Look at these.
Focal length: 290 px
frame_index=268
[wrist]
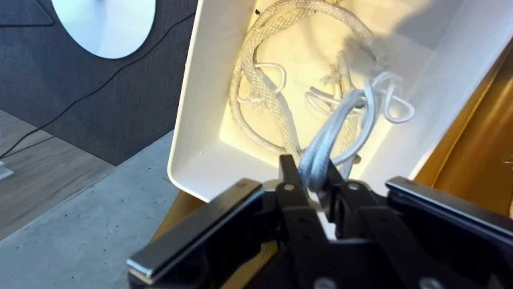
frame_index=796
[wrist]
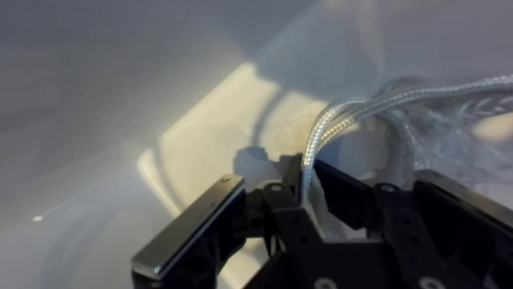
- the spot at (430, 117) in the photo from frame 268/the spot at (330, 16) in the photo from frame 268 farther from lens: The spot at (330, 16) in the photo from frame 268.
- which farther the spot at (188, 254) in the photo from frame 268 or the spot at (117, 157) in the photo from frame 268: The spot at (117, 157) in the photo from frame 268.
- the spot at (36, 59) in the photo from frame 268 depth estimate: 6 ft.
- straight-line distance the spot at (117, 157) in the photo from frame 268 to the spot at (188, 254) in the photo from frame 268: 6 ft.
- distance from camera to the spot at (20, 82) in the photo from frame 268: 6 ft.
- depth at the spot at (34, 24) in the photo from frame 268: 5 ft.
